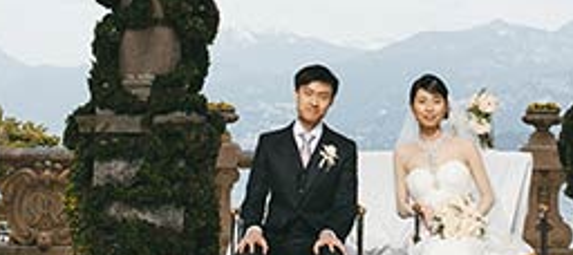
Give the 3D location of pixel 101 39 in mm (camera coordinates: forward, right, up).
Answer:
(7108, -1408, 685)

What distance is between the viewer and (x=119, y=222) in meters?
6.95

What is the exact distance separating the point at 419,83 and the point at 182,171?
7.99 ft

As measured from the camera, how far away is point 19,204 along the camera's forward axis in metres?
11.6

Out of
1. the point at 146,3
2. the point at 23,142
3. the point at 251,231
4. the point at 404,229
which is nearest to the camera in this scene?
the point at 251,231

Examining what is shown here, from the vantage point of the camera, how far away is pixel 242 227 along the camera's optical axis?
5368 millimetres

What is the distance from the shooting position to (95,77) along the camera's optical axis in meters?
7.16

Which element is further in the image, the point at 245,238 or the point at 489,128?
the point at 489,128

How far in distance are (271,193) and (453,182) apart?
1062mm

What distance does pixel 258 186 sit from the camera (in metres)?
5.30

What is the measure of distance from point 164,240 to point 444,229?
2672mm

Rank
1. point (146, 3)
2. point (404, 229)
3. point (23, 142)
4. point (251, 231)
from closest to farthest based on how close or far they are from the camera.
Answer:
point (251, 231)
point (404, 229)
point (146, 3)
point (23, 142)

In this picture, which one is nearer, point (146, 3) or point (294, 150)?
point (294, 150)

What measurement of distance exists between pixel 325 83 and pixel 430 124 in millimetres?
666

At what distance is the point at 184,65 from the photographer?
23.3 feet

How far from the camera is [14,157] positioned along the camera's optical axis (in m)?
11.6

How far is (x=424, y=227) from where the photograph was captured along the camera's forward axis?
534 centimetres

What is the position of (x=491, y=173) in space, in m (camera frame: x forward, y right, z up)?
(5.68, 1.31, -0.30)

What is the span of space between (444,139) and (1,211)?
7.82 metres

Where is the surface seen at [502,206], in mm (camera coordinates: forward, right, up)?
(5577, 1360, -502)

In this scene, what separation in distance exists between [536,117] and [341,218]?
6.54 meters

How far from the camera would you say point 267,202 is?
18.7 feet

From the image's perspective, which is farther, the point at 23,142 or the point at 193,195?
the point at 23,142
